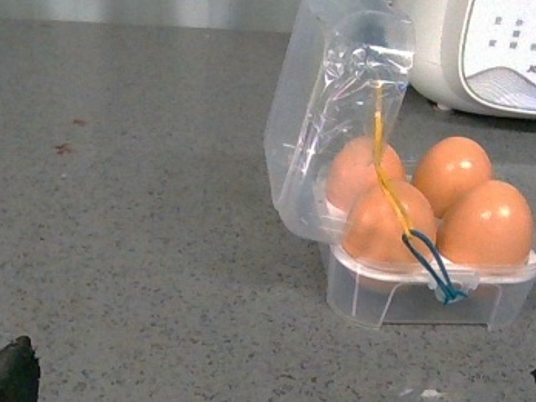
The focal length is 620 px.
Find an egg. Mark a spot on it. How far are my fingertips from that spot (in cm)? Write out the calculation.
Where the fingertips would meet: at (287, 361), depth ≈ 10.2 cm
Egg: at (489, 225), depth ≈ 26.5 cm
Forward = object depth - fingertip depth = 26.5 - 10.2 = 16.3 cm
Right of the fingertips ≈ 10.1 cm
Down from the fingertips ≈ -2.4 cm
Total distance = √(forward² + right² + down²) = √(16.3² + 10.1² + (-2.4)²) = 19.3 cm
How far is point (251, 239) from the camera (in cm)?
33.8
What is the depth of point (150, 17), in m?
0.721
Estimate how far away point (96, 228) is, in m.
0.342
